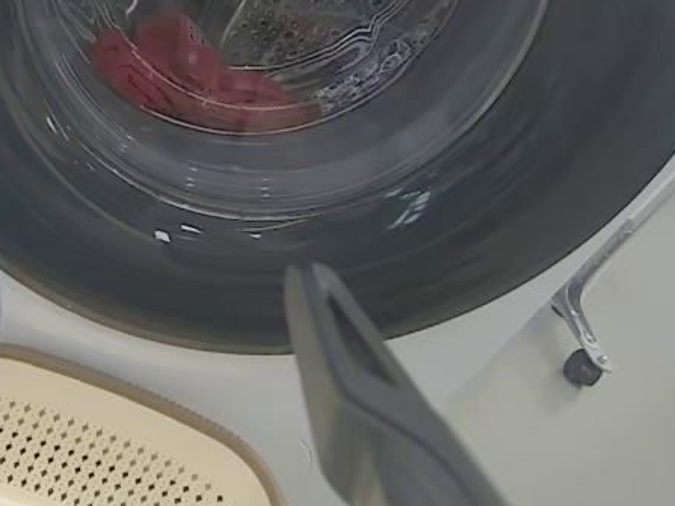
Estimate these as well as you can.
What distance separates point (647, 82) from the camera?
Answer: 16.4 inches.
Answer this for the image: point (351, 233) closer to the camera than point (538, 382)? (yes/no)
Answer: Yes.
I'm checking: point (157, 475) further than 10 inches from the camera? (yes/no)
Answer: Yes.
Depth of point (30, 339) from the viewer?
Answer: 19.6 inches.
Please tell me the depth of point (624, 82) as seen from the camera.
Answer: 16.5 inches.
